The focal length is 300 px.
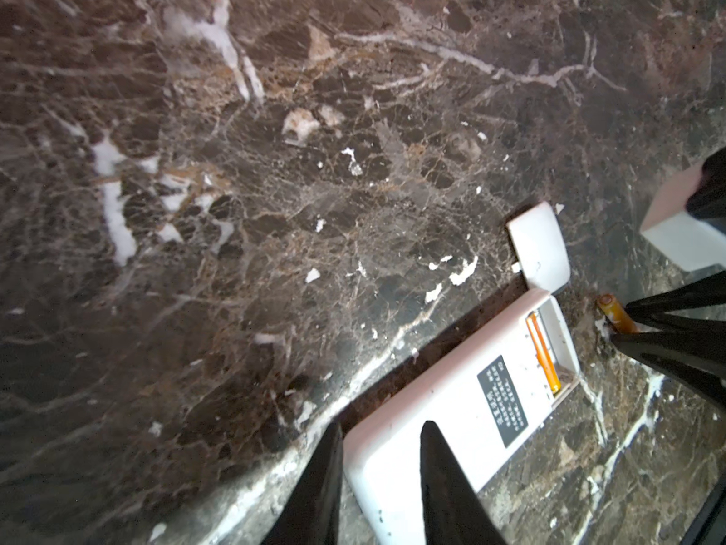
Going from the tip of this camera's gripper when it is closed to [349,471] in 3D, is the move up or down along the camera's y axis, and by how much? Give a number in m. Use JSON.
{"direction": "down", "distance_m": 0.021}

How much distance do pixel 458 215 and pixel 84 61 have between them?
0.157 meters

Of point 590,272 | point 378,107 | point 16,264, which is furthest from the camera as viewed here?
point 590,272

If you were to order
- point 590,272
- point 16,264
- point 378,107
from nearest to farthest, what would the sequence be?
point 16,264, point 378,107, point 590,272

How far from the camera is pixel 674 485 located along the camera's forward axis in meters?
0.223

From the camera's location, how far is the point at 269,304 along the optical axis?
12.3cm

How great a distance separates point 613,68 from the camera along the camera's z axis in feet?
0.702

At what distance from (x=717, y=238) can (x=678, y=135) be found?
0.222 meters

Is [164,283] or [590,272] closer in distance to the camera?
[164,283]

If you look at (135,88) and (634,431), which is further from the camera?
(634,431)

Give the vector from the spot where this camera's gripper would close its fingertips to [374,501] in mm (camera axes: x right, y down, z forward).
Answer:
(0, 31, 21)

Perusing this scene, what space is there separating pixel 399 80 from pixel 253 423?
15.6 cm

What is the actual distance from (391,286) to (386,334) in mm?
21

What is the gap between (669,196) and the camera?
119 millimetres

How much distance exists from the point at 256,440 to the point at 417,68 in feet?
0.568

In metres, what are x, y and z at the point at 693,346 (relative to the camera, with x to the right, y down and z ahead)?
(0.169, 0.035, 0.149)

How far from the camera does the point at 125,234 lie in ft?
0.350

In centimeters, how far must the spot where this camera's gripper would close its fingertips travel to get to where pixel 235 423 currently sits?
5.6

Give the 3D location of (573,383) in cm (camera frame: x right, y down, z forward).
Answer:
(11.8, 5.8, 16.6)

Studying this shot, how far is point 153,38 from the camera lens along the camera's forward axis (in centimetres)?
11.1

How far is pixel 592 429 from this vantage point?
0.628ft

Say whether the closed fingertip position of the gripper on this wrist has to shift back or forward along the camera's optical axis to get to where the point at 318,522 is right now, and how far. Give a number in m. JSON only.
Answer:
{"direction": "back", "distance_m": 0.032}

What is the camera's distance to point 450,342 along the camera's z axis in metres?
0.154

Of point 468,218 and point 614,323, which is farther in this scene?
point 614,323

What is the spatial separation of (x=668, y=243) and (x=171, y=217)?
195 millimetres

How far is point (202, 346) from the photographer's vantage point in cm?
11.4

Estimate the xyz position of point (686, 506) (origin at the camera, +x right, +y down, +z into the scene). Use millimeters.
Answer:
(250, 168, 228)
